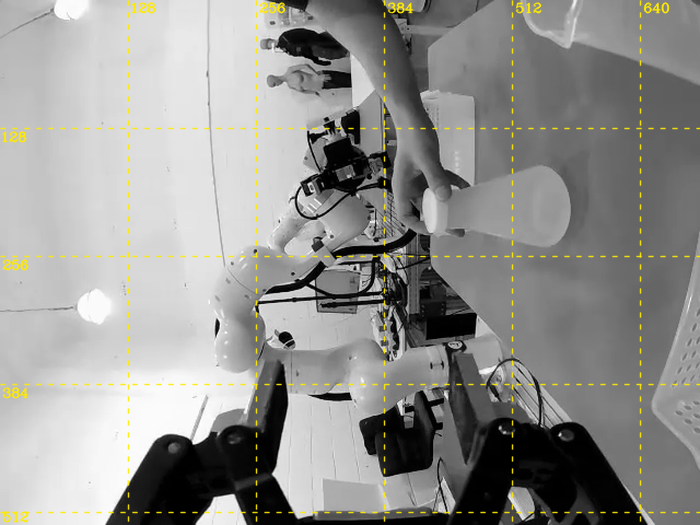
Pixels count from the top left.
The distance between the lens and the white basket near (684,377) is 0.21 m.
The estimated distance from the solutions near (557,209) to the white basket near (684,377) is 0.28 m.
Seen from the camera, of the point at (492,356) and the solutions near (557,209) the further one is the point at (492,356).
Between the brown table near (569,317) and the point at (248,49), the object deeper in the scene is the point at (248,49).
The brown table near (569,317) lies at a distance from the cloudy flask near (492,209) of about 0.18 m.
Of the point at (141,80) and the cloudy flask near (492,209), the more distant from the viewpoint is the point at (141,80).
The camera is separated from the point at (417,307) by 2.07 m.
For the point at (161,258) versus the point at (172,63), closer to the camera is the point at (172,63).
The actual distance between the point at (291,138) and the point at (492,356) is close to 4.00 m.
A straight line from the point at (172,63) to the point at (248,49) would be 0.94 m long.
